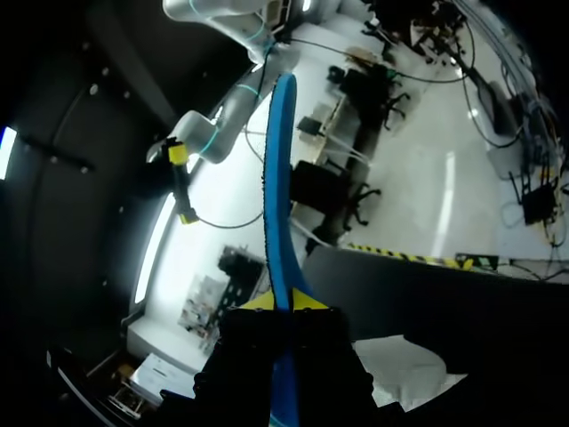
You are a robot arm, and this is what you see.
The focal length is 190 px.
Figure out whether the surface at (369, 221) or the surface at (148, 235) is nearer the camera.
surface at (369, 221)

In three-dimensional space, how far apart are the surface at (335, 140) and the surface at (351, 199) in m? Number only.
1.09

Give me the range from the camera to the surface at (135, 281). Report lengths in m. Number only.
2.20

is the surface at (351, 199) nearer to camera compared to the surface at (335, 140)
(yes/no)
yes

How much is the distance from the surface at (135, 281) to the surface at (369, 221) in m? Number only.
3.49

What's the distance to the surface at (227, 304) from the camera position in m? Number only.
2.43

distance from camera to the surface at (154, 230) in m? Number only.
2.28

